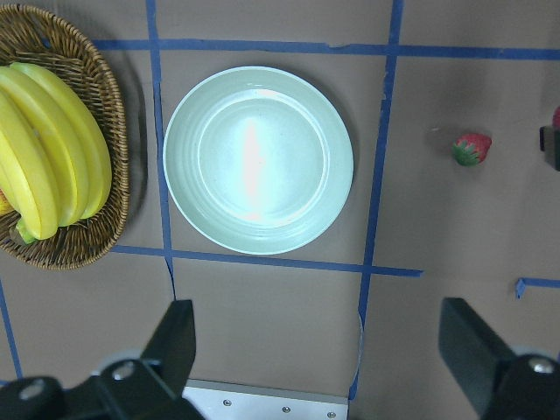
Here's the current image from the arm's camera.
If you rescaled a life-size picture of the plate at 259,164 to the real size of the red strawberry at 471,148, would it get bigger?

no

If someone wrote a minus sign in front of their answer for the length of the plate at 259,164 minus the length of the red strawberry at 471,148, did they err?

yes

